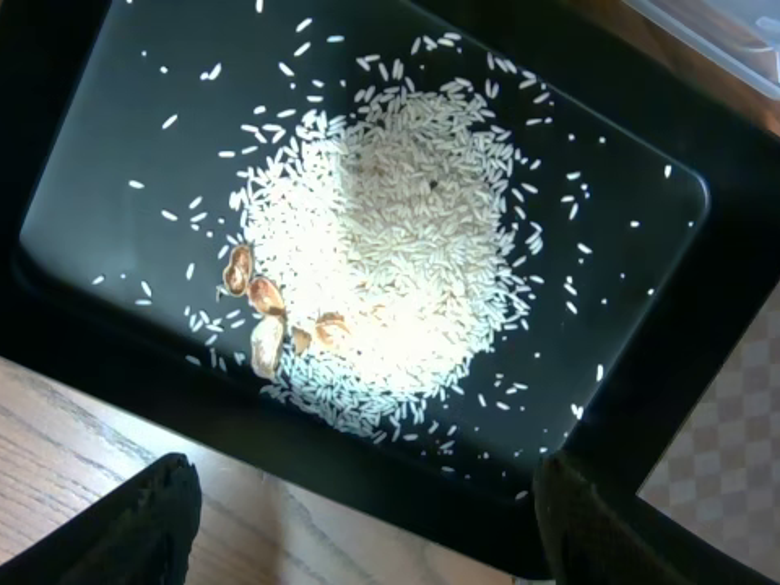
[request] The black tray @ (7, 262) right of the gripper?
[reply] no
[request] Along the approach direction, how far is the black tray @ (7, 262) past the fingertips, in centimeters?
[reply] 12.0 centimeters
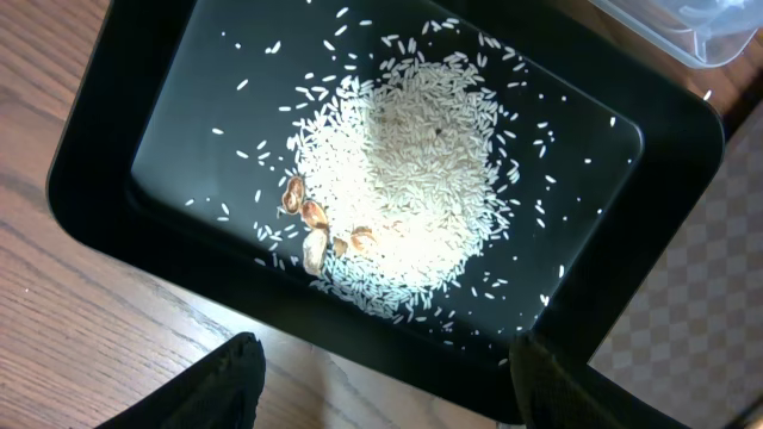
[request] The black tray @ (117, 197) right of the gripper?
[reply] no
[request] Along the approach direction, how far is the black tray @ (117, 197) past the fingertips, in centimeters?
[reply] 11.4 centimeters
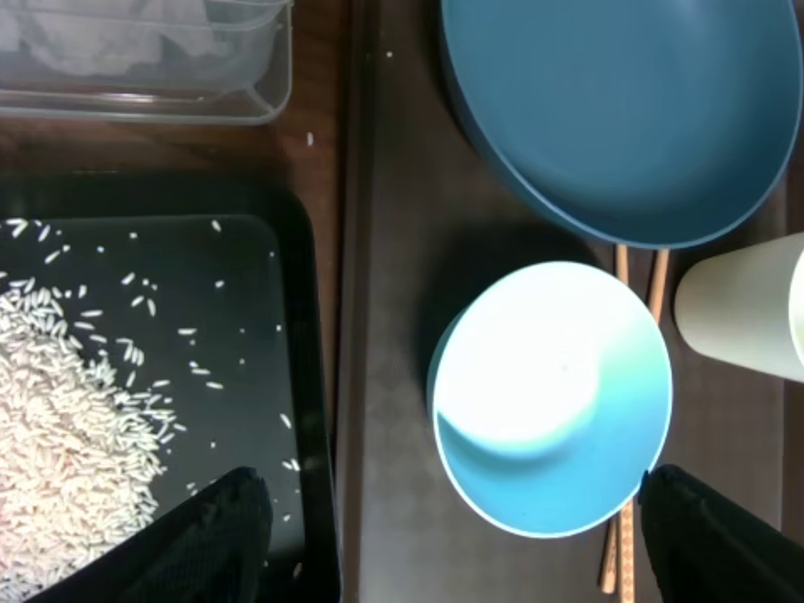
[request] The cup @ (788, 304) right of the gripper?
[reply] yes
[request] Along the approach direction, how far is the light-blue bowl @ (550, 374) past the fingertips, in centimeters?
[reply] 16.8 centimeters
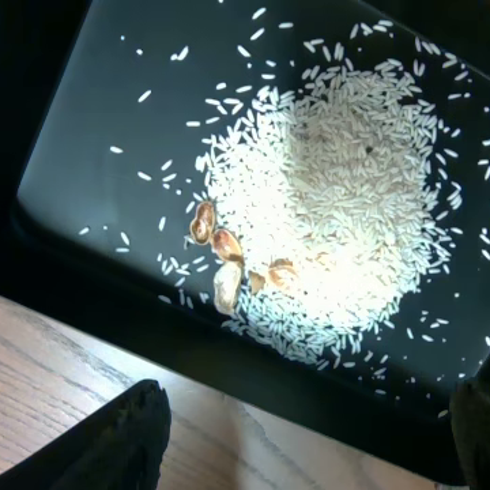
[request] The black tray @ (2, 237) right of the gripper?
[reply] no
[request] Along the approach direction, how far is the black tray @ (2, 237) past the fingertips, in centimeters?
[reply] 11.0 centimeters
